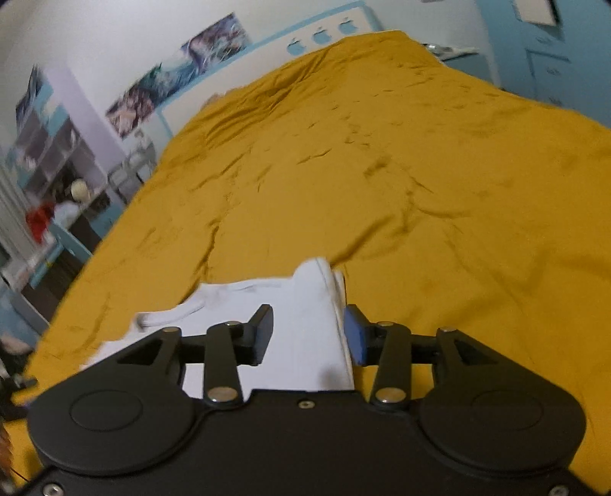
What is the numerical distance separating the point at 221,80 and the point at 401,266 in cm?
178.7

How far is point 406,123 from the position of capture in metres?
0.520

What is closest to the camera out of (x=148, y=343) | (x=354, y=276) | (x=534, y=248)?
(x=148, y=343)

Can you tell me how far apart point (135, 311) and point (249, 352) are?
475 millimetres

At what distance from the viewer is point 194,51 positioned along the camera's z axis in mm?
1418

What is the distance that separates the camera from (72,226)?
5.578ft

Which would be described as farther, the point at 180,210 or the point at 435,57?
the point at 435,57

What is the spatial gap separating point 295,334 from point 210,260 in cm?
25.7

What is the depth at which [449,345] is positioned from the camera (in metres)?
0.079

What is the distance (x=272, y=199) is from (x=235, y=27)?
157.2 centimetres

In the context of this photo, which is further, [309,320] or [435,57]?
[435,57]

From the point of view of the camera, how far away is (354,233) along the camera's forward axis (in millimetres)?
325

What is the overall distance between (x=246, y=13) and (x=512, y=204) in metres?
1.844

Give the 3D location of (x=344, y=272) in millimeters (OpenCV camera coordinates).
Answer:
(41, 27, 297)

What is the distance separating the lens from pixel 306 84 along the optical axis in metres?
1.236

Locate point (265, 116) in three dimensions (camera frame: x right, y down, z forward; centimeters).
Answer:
(-19.6, -63.6, 126.4)

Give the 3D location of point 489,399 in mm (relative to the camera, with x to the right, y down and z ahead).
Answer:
(44, 37, 50)

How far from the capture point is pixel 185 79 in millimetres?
1535

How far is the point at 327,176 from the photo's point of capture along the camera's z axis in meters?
0.479

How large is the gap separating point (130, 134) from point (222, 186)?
5.376 ft

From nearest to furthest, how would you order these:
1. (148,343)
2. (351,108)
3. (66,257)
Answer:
(148,343) → (351,108) → (66,257)

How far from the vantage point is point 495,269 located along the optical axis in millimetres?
199

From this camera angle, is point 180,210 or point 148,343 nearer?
point 148,343
